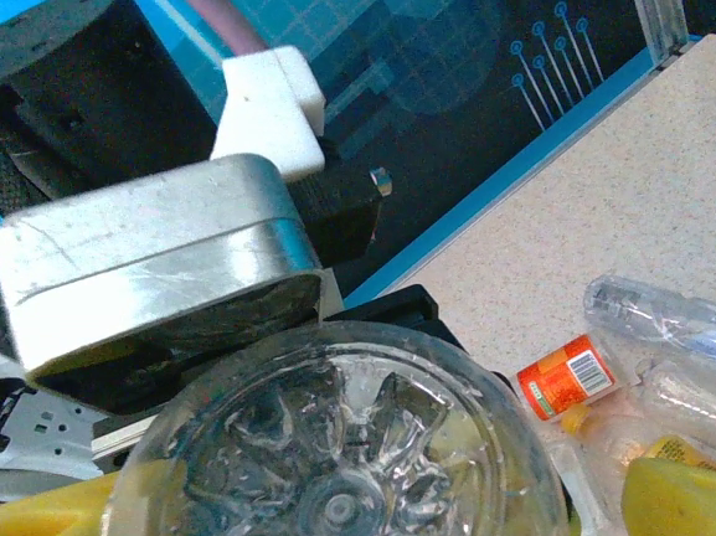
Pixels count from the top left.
Input: Is the tool tip left of the brown-and-orange-labelled bottle located at (x=580, y=372)? (Y/N)
Output: Y
Input: how much distance between gripper fingers and the yellow label located at (x=671, y=447)
(Unit: millimeters)
Output: 339 millimeters
Input: How far does the hand need to go straight ahead to be even with the brown-and-orange-labelled bottle located at (x=580, y=372) (millimeters)?
Output: 291 millimeters
